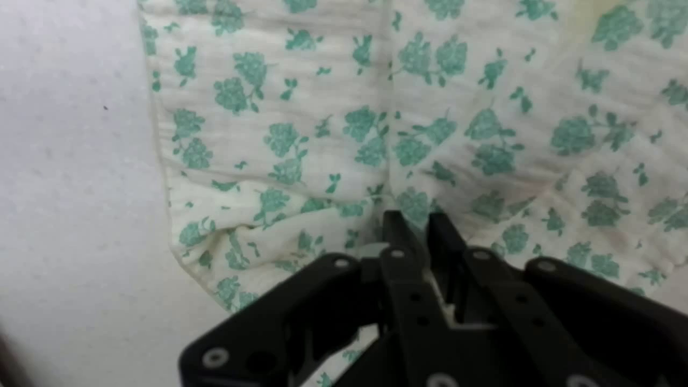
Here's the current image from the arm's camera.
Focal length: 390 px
Q1. Camera distance of the towel at (x=290, y=107)?
A: 29.8 cm B: 95.7 cm C: 53.4 cm D: 16.6 cm
A1. D

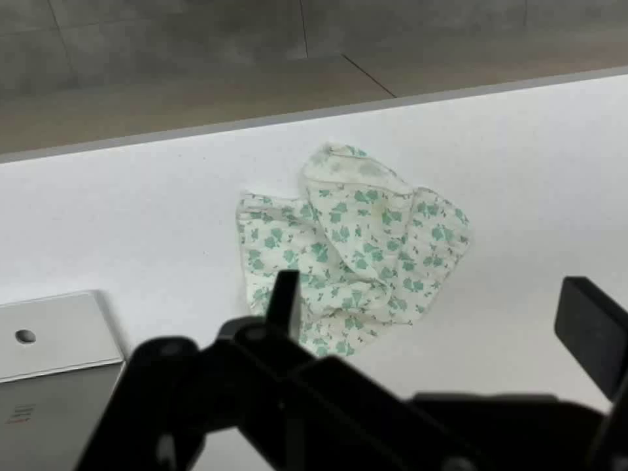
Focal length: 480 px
Q2. Camera distance of the towel at (x=359, y=226)?
A: 29.0 cm B: 100.6 cm C: 54.0 cm
A2. C

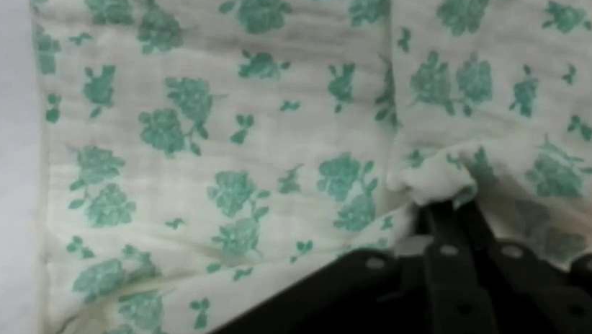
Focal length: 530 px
Q3. Camera distance of the towel at (x=238, y=90)?
A: 29.7 cm B: 8.9 cm C: 16.2 cm
A3. C

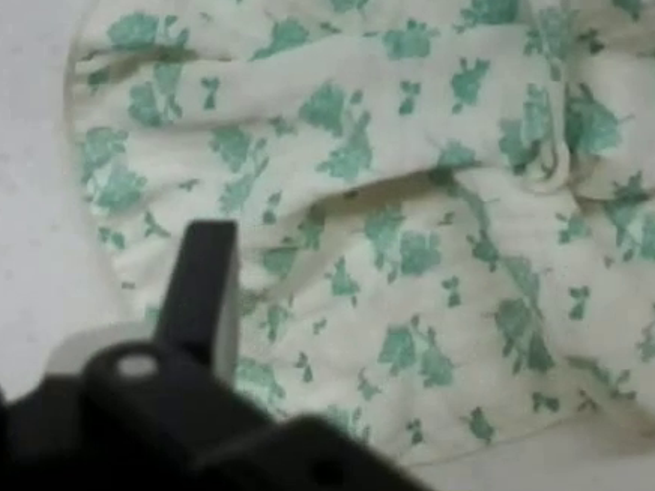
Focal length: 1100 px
Q4. Camera distance of the surface at (x=622, y=314)?
A: 16.0 cm B: 22.7 cm C: 32.2 cm D: 45.7 cm
A4. C

